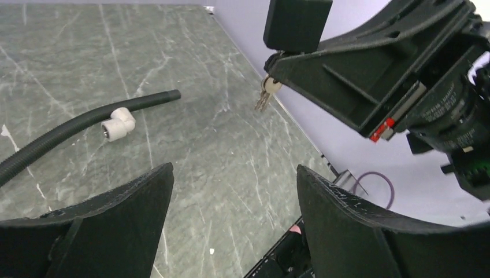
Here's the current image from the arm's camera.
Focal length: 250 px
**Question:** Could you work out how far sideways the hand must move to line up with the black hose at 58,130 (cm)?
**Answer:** Left: 30.3 cm

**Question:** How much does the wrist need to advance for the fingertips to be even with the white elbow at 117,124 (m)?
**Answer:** Approximately 0.220 m

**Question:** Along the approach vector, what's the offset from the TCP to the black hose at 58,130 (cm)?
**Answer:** Approximately 18.6 cm

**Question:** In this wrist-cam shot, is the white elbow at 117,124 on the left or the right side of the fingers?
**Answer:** Left

